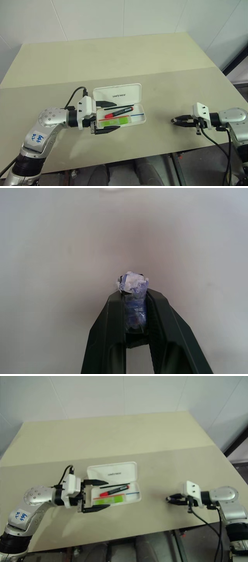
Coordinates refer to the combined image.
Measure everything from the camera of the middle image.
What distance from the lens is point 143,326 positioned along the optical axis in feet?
0.262

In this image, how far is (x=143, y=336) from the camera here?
8.2 centimetres

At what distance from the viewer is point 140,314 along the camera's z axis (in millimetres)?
80

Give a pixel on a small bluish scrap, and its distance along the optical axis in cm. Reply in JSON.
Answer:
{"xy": [132, 285], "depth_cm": 8.5}

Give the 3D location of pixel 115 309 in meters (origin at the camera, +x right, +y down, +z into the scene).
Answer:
(-0.003, 0.013, 0.069)

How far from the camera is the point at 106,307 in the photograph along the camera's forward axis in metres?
0.071

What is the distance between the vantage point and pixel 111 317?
6.6 centimetres

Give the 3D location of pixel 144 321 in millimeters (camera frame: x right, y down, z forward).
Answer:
(12, 21, 80)

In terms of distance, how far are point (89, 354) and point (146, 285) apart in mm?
46

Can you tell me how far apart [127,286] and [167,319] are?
2.8 centimetres

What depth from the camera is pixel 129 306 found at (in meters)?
0.082

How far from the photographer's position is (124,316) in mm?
66

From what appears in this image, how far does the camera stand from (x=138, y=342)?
0.084 m
